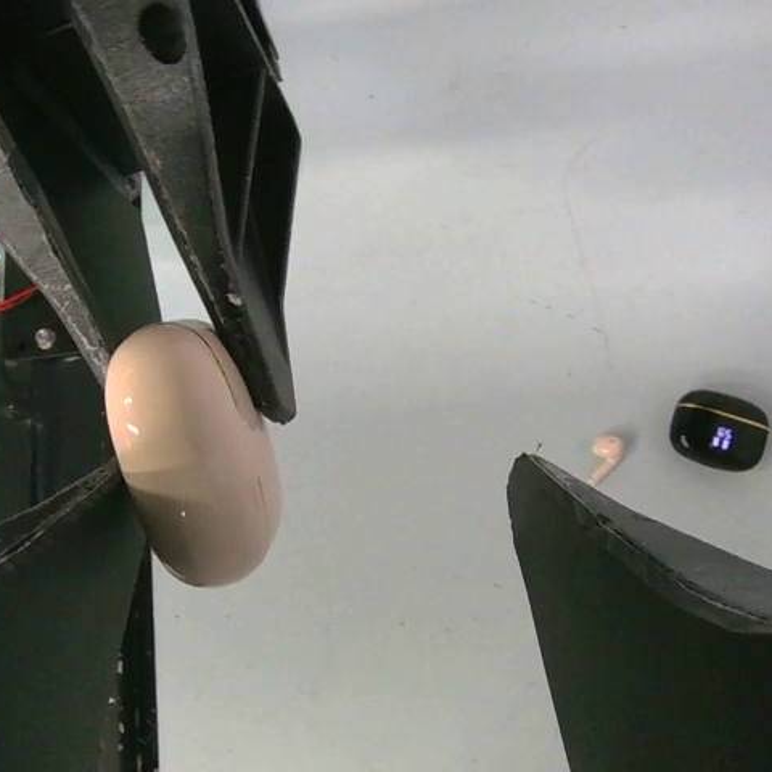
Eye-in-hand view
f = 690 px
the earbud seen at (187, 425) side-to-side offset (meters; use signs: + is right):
-0.026
